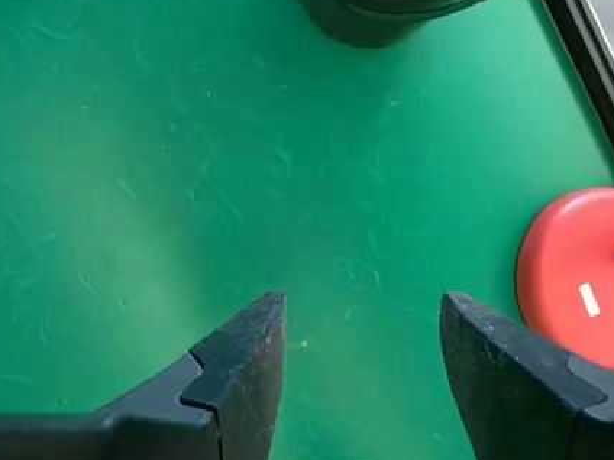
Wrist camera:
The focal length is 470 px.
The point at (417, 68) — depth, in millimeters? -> 365 mm, roughly.
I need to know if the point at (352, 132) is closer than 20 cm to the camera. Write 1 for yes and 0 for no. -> 0
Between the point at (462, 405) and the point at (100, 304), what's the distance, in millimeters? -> It's about 281 mm.
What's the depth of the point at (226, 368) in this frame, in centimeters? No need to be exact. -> It's 7 cm away.
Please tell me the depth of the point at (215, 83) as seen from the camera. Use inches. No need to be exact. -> Somewhere near 13 in.
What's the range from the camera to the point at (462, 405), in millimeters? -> Roughly 92 mm from the viewpoint.
